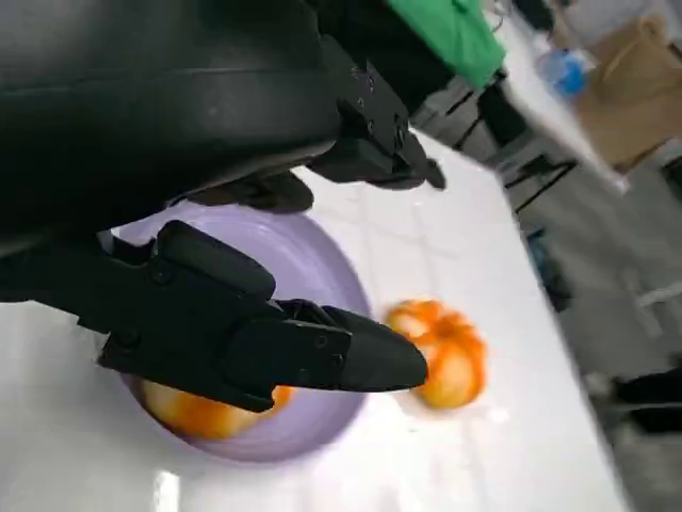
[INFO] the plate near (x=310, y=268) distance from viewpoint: 14 in
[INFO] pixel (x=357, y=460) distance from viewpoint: 12 in
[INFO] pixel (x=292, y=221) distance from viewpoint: 14 in
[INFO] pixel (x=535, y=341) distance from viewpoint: 21 in
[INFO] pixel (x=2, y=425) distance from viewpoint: 8 in
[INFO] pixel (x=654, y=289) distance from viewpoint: 131 in
